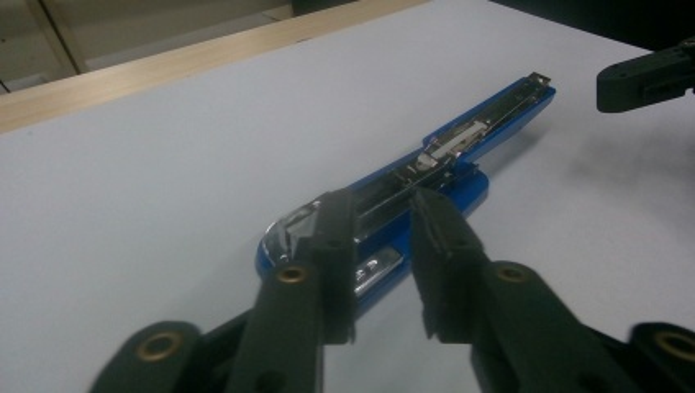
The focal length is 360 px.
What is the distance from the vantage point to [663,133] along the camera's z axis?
0.27 meters

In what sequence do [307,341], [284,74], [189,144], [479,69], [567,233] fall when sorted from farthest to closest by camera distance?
[479,69]
[284,74]
[189,144]
[567,233]
[307,341]

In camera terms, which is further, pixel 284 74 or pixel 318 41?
pixel 318 41

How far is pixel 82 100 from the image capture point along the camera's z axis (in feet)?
0.96

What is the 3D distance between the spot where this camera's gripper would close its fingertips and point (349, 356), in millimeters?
64

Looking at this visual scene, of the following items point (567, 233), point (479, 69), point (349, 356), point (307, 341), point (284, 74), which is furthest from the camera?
point (479, 69)

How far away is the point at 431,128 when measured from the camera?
10.06 inches

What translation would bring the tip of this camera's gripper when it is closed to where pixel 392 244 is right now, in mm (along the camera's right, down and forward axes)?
(11, 15, 50)

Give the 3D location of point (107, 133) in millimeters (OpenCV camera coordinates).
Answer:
(-157, -41, 231)

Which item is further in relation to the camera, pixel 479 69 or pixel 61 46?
pixel 61 46

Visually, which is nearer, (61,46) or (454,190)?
(454,190)

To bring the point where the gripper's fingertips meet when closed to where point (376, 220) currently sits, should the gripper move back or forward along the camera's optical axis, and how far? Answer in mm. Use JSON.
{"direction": "forward", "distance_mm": 45}

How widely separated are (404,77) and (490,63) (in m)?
0.09

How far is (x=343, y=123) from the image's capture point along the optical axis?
25.4 centimetres

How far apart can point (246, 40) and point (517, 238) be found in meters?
0.35

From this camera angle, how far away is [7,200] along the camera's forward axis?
0.19 meters

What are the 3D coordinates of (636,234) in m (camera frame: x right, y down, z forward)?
(0.161, 0.021, 0.197)

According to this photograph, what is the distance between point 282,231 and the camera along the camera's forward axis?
0.426ft

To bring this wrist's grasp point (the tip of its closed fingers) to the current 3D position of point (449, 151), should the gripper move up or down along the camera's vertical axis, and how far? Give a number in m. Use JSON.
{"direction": "up", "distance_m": 0.031}

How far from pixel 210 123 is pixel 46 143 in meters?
0.10

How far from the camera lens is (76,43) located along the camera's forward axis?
1126mm

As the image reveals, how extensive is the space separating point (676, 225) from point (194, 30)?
5.085 ft

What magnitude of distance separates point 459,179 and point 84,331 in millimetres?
187

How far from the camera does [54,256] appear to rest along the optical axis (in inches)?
6.53

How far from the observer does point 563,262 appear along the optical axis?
181 mm

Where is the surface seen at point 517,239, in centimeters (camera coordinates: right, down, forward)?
(9.0, 2.3, 18.9)

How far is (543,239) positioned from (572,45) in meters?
0.29
